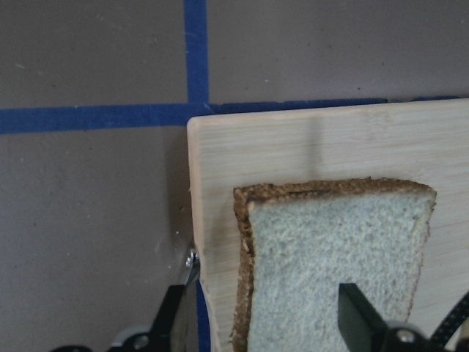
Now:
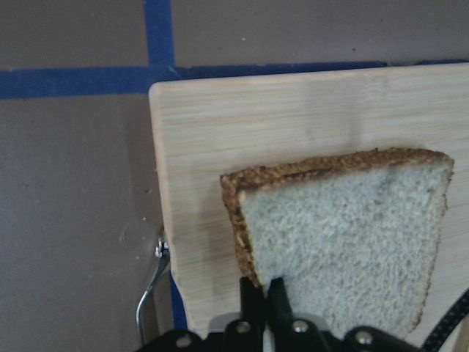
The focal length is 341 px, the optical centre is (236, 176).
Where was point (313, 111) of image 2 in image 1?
[325, 142]
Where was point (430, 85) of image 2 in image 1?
[425, 119]
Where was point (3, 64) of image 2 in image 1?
[69, 102]
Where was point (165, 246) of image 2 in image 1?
[196, 257]
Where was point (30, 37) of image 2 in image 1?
[93, 79]
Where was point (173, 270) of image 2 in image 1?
[202, 278]
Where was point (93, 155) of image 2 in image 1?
[138, 177]
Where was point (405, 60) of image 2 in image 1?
[403, 97]
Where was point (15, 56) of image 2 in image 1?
[79, 95]
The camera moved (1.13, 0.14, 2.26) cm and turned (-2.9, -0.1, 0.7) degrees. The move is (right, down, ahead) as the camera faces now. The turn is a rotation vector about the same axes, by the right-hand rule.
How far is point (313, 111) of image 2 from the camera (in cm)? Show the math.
Match in image 1: (325, 142)
Lens distortion: small
With the camera's turn undone = (325, 142) rotated by (2.9, 0.1, -0.7) degrees = (326, 123)
Parallax in x = 326 - 313 = 13 px
Pixels from centre = 326 - 236 = 90 px
Depth = (focal length · move right - pixels from centre · move ahead) / parallax = (341 · 1.13 - 90 · 2.26) / 13 = (385.33 - 203.4) / 13 = 181.93 / 13 = 14.0 cm
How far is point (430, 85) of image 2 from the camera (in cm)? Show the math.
Match in image 1: (425, 119)
Lens distortion: small
With the camera's turn undone = (425, 119) rotated by (2.9, 0.1, -0.7) degrees = (427, 99)
Parallax in y = 99 - 85 = 14 px
Pixels from centre = 99 - 176 = -77 px
Depth = (focal length · move down - pixels from centre · move ahead) / parallax = (341 · 0.14 - (-77) · 2.26) / 14 = (47.74 - (-174.02)) / 14 = 221.76 / 14 = 15.8 cm
